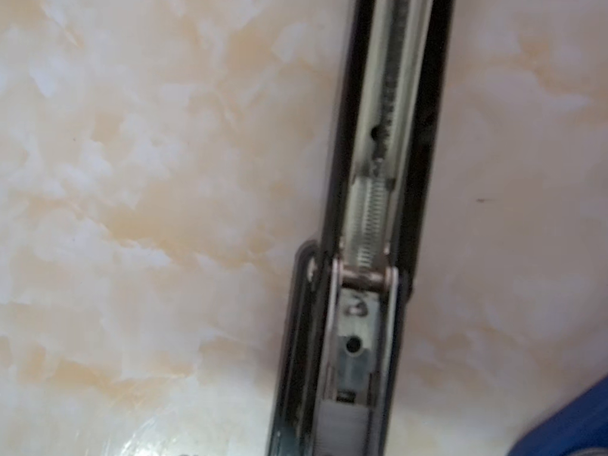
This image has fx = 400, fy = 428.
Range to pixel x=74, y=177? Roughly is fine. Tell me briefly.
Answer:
Pixel x=74, y=177 lies at roughly 0.12m from the camera.
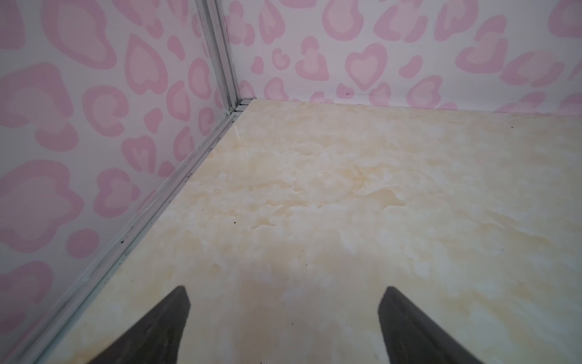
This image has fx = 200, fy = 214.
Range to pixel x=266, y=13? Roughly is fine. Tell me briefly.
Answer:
Pixel x=266, y=13 lies at roughly 0.38m from the camera.
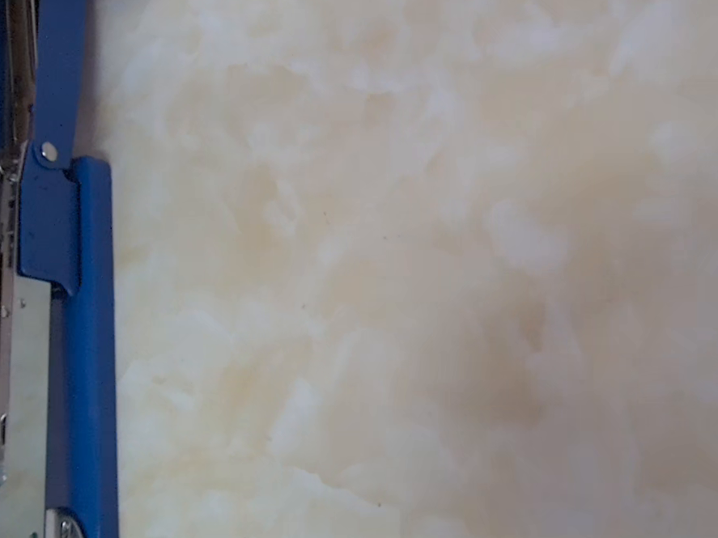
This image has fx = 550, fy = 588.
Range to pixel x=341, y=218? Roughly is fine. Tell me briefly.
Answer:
Pixel x=341, y=218 lies at roughly 0.18m from the camera.
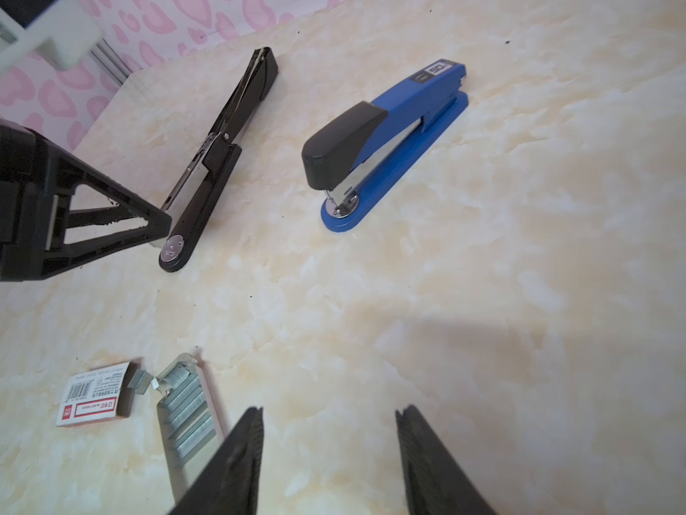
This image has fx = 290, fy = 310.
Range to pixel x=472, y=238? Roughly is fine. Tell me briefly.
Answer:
Pixel x=472, y=238 lies at roughly 0.20m from the camera.
